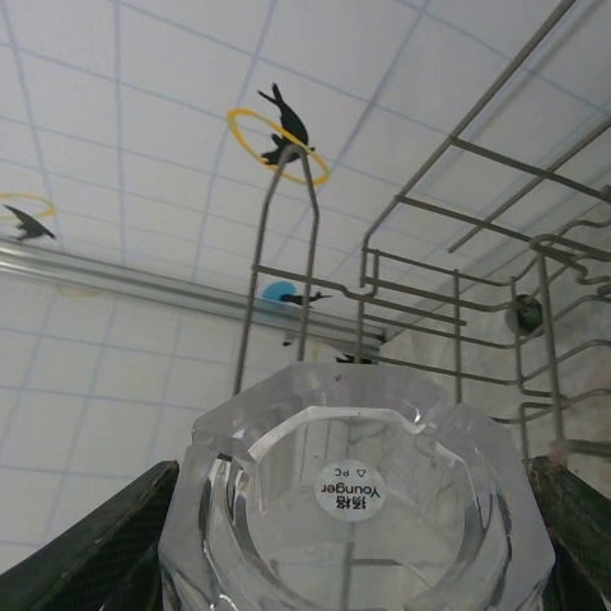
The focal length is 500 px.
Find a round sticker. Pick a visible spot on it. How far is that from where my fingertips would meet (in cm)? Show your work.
Where the fingertips would meet: at (355, 488), depth ≈ 9.5 cm
Round sticker: at (349, 489), depth ≈ 9.4 cm
Ahead = object depth - fingertip depth = 9.4 - 9.5 = -0.1 cm
Right of the fingertips ≈ -0.1 cm
Down from the fingertips ≈ 0.0 cm
Distance = √(ahead² + right² + down²) = √((-0.1)² + (-0.1)² + 0.0²) = 0.1 cm
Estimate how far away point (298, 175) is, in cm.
46.0
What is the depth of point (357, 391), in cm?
10.5
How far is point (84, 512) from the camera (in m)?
0.58
